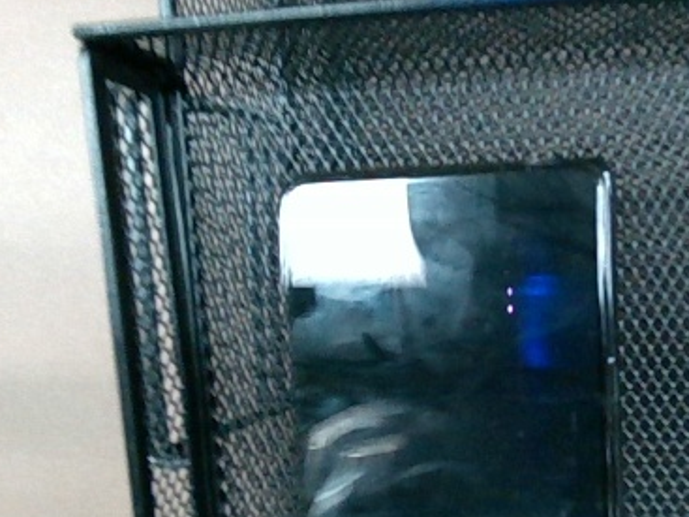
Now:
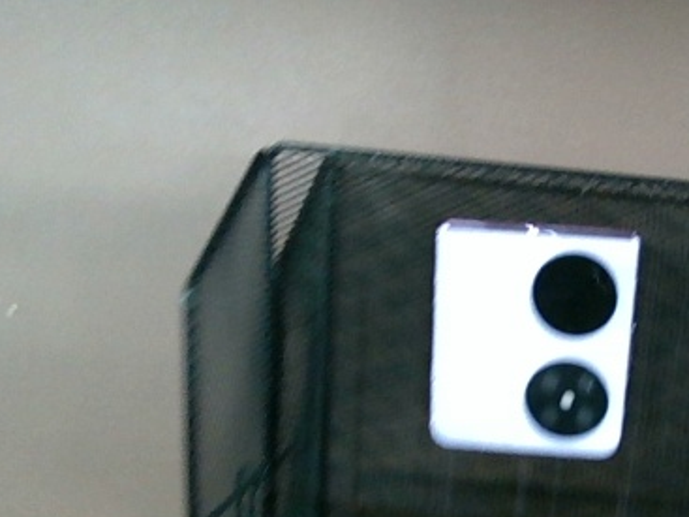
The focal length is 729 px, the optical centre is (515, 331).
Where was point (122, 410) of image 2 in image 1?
hidden
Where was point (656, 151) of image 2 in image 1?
out of view
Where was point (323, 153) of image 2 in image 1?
out of view
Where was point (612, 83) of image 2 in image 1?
out of view
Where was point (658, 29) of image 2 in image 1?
out of view
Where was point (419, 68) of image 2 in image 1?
out of view
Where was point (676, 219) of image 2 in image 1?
out of view
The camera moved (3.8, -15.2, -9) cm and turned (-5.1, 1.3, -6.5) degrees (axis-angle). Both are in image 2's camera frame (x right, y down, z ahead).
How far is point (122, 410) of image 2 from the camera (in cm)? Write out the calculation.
Match in image 1: hidden, so can't triangulate
Depth ≈ 37.8 cm
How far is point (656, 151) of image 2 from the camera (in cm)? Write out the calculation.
Match in image 1: out of view, so can't triangulate
Depth ≈ 33.4 cm
